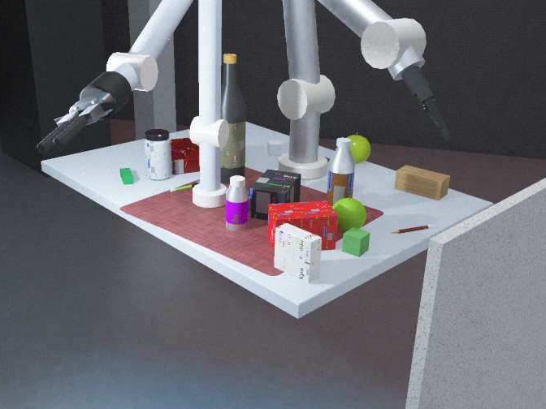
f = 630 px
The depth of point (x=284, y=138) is 1.88 metres.
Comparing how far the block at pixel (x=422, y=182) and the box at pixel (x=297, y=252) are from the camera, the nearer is the box.
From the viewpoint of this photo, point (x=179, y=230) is 1.28 metres away.
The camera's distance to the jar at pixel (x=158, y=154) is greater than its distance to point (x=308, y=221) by 0.31 metres.
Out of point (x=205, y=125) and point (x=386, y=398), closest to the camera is point (x=205, y=125).
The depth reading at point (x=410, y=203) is 1.45 metres.
